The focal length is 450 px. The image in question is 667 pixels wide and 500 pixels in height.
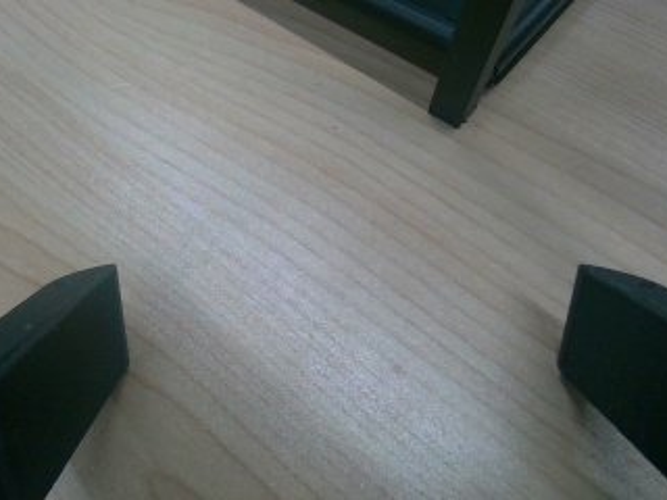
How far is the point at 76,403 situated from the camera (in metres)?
0.065

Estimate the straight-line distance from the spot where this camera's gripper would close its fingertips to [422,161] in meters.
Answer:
0.035

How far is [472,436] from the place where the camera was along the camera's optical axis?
3.39 inches

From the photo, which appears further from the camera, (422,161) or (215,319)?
(422,161)

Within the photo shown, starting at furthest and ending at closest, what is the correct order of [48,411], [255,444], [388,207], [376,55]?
[376,55] > [388,207] > [255,444] > [48,411]

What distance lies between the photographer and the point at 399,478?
0.082 meters

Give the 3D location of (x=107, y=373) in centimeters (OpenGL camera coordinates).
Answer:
(-3.7, -2.1, -7.2)

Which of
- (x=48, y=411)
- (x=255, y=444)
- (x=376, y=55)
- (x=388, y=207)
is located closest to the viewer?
(x=48, y=411)

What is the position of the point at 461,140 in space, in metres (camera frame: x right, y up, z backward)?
(0.032, 0.028, -0.118)

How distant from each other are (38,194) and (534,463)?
122 millimetres

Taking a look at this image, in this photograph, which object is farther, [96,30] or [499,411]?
[96,30]

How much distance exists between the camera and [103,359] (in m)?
0.071

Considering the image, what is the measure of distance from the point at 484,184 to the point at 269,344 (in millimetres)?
64

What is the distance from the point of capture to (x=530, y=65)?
13.1 cm

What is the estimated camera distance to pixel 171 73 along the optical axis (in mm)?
124

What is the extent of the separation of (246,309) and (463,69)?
0.237 ft

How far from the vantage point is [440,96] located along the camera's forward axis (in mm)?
114

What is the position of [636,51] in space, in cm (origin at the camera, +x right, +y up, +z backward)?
(8.7, 5.7, -13.6)

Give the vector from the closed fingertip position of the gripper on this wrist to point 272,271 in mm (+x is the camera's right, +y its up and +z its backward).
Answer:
(-14, 2, 14)

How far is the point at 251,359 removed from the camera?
9.0 centimetres

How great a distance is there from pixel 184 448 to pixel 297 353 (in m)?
0.027

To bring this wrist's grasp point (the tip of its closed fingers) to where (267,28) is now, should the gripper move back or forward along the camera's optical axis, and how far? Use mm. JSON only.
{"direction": "forward", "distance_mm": 22}

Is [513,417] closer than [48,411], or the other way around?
[48,411]

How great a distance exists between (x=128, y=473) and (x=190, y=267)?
0.137 feet

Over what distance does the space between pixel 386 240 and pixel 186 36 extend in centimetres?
8.8

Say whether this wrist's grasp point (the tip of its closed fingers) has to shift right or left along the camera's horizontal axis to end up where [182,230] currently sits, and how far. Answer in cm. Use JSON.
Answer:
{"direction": "left", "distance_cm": 3.6}

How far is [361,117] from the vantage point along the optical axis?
0.120 metres
